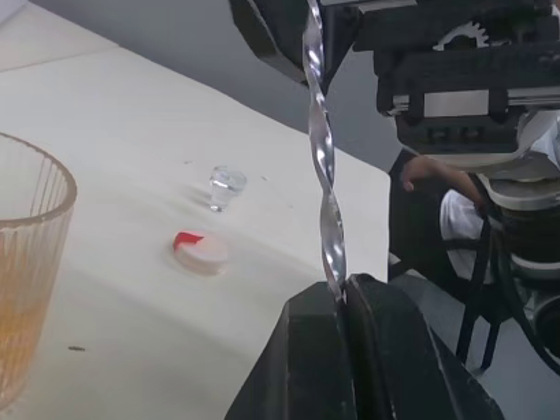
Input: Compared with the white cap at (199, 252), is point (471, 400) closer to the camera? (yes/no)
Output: Yes
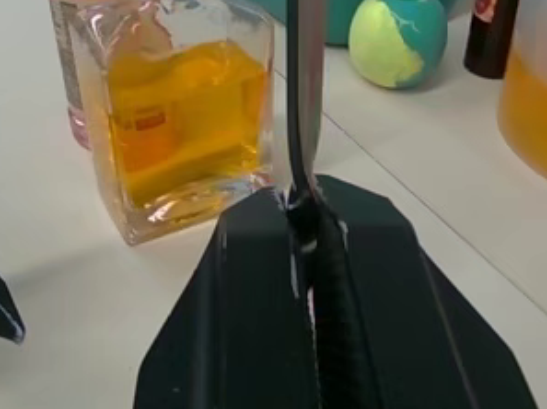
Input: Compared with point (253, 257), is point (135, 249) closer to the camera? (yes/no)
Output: No
